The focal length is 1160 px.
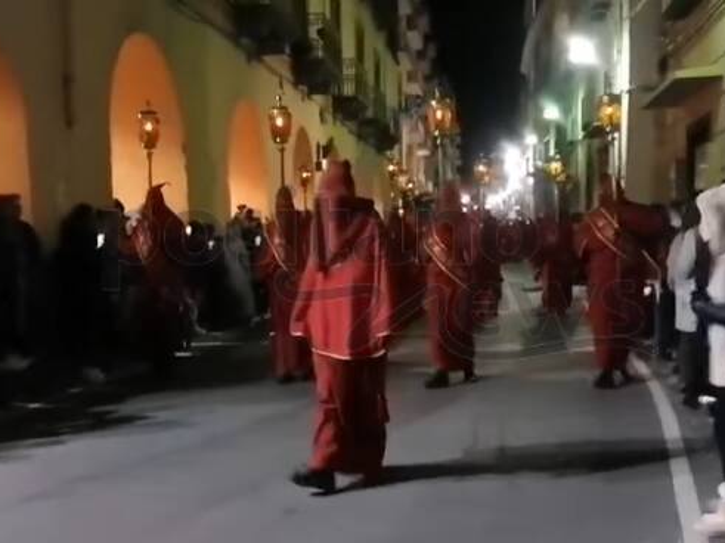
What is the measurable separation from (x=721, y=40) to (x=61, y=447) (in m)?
12.3

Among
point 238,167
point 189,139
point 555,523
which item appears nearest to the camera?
point 555,523

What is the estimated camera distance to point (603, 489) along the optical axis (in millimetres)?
7000

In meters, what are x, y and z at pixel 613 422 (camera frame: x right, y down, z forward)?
(2.00, 1.20, 9.22)

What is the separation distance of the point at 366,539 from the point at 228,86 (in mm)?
16642

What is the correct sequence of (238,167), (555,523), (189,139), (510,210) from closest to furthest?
(555,523) → (189,139) → (238,167) → (510,210)

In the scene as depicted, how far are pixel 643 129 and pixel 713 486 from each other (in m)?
19.5

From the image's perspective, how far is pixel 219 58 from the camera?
2115 cm

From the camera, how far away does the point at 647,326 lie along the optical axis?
540 inches

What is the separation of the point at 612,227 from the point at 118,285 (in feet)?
16.8

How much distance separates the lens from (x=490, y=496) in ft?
22.5

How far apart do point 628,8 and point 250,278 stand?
1402 centimetres

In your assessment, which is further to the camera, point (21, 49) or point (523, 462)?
point (21, 49)

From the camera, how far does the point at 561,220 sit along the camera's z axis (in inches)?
817

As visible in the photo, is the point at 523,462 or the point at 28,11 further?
the point at 28,11

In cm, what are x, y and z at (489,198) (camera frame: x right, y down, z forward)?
(656, -378, 6004)

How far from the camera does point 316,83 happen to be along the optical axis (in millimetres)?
29118

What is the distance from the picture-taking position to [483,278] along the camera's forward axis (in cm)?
1293

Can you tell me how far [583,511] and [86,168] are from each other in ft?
32.7

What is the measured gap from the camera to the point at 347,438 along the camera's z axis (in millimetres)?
7157

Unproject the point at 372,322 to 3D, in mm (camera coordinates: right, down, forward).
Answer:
(64, 312, 7134)

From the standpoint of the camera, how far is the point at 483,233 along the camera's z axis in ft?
45.1

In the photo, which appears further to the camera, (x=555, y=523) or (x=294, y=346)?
(x=294, y=346)
